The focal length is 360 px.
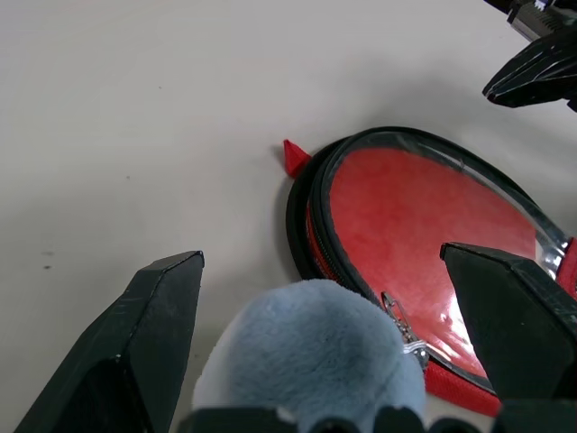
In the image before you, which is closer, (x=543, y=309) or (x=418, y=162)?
(x=543, y=309)

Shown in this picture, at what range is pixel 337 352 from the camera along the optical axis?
93mm

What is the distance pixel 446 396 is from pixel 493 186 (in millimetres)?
163

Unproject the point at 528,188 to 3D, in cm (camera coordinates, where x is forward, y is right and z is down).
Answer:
(29.3, 20.0, -2.5)

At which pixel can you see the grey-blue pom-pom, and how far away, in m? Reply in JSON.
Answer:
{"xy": [310, 353], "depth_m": 0.094}

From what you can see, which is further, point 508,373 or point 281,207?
point 281,207

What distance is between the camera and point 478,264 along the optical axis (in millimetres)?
87

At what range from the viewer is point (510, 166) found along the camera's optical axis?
11.93 inches

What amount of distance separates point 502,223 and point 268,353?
8.10 inches

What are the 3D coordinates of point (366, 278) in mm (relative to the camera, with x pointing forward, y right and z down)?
(175, 38, 29)

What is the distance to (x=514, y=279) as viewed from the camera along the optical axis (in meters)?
0.073

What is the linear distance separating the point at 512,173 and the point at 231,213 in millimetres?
247

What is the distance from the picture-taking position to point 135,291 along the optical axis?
2.84 inches

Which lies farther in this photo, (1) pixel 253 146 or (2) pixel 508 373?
(1) pixel 253 146

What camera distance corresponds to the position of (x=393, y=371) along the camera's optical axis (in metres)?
0.092

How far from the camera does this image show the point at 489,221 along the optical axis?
0.234 metres

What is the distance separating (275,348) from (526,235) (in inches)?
8.43

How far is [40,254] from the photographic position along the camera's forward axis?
15.1 centimetres
